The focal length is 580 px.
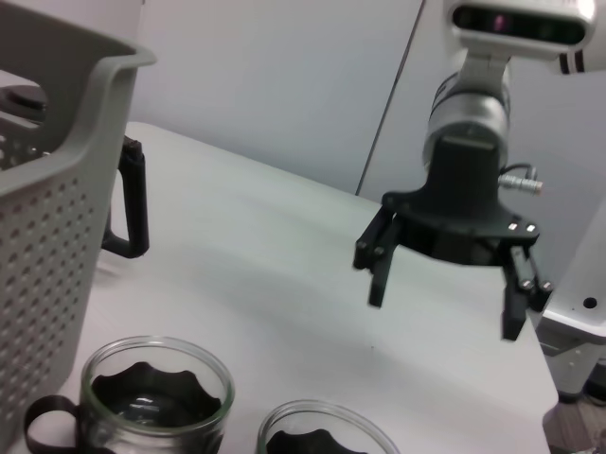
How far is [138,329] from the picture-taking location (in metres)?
0.408

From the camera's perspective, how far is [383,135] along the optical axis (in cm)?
88.7

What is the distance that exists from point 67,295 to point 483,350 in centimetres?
37.8

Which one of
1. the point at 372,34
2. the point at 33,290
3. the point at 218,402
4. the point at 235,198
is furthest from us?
the point at 372,34

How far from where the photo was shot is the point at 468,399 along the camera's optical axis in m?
0.444

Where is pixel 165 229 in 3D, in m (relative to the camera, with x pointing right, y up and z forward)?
(-0.130, 0.002, 0.572)

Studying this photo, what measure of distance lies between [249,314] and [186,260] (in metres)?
0.093

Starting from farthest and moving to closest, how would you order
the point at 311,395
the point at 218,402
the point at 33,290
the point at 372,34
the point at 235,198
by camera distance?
the point at 372,34 > the point at 235,198 > the point at 311,395 > the point at 218,402 > the point at 33,290

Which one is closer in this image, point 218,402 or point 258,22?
point 218,402

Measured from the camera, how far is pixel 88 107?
0.231 metres

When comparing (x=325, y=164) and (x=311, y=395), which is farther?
(x=325, y=164)

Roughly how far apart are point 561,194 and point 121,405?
739 millimetres

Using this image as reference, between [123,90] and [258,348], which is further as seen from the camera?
[258,348]

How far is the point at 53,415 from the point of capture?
302 millimetres

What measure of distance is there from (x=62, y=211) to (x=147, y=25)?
0.710 metres

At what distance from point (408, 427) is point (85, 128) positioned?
0.285 metres

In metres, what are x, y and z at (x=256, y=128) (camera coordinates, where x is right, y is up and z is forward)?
(-0.064, 0.163, 0.910)

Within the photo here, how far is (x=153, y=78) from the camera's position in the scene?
35.59 inches

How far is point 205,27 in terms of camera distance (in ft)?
2.839

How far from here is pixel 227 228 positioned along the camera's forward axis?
618mm

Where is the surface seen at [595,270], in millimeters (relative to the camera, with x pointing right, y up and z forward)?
(477, -62, 932)

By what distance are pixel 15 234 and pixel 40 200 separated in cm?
1.7

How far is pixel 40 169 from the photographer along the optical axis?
206 millimetres
